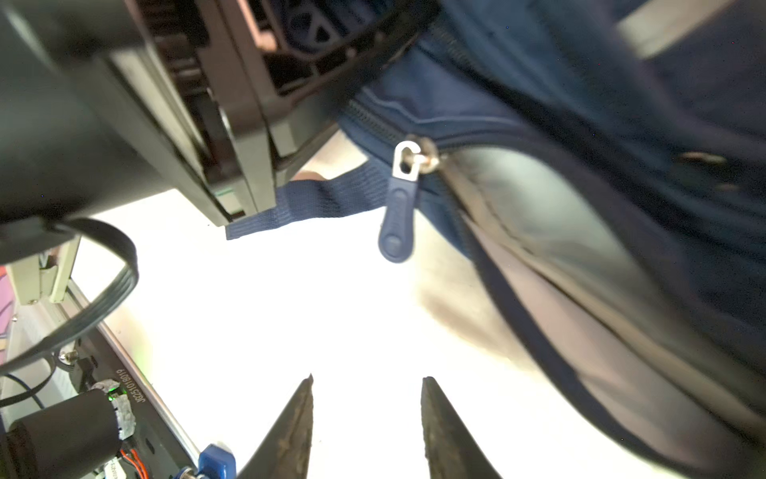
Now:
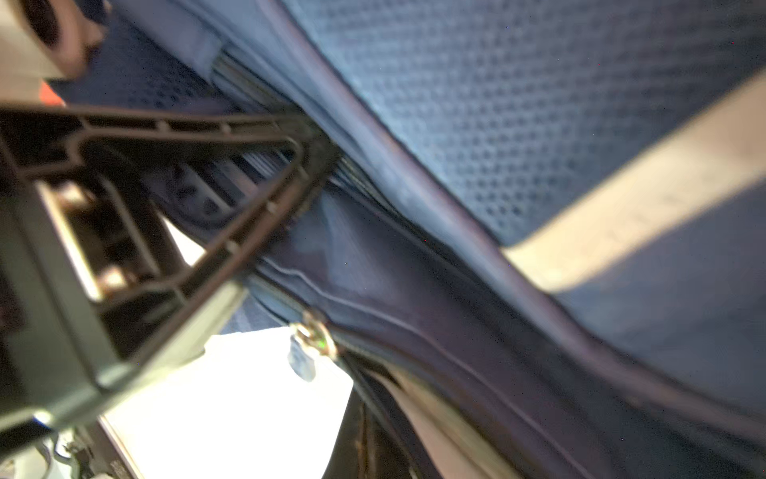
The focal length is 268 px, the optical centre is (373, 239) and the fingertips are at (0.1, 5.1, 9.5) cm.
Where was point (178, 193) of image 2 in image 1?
[291, 20]
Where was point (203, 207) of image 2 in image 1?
[314, 34]
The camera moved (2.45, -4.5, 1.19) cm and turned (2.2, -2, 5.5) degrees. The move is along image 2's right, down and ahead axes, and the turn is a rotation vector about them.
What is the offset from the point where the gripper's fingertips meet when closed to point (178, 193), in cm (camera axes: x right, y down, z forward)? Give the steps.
Match in image 1: (291, 20)
Lens distortion: small, but non-square pixels can throw off triangulation
Depth ≈ 7.5 cm
Right of the camera = (x − centre x) × depth ÷ focal length = (178 − 373) × 7.5 ÷ 268 = -5.5 cm
Down from the camera = (y − centre y) × depth ÷ focal length = (193 − 239) × 7.5 ÷ 268 = -1.3 cm
Offset = (right, down, depth) − fingertips = (-5.5, -1.3, 7.5) − (0.1, 5.1, 9.5) = (-5.6, -6.4, -2.0) cm
Would closing now pinch that exact spot? no
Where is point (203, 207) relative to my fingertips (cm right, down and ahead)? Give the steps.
Match in image 1: (314, 34)
Lens distortion: small, but non-square pixels can throw off triangulation
Depth ≈ 7.5 cm
Right of the camera = (x − centre x) × depth ÷ focal length = (203 − 373) × 7.5 ÷ 268 = -4.8 cm
Down from the camera = (y − centre y) × depth ÷ focal length = (207 − 239) × 7.5 ÷ 268 = -0.9 cm
Offset = (right, down, depth) − fingertips = (-4.8, -0.9, 7.5) − (0.1, 5.1, 9.5) = (-4.9, -6.0, -2.0) cm
Would closing now pinch that exact spot? no
